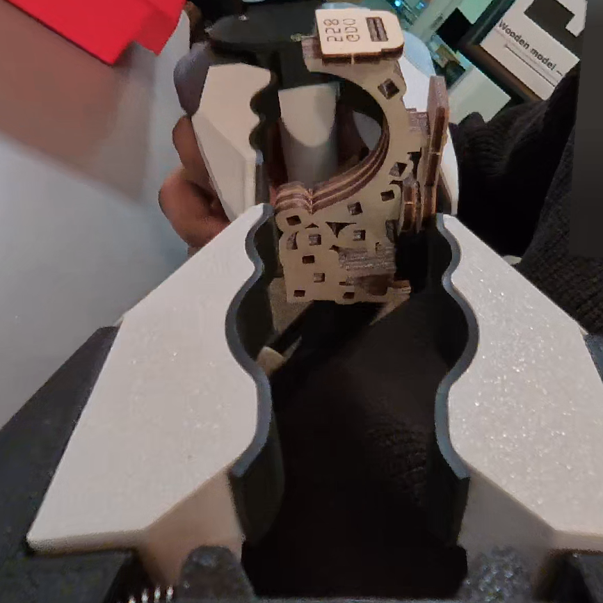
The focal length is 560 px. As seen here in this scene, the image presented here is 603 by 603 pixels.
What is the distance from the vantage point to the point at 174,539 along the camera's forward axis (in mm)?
67

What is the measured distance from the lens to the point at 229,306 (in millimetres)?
100

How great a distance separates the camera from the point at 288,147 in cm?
24.1

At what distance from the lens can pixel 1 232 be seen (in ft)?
0.729
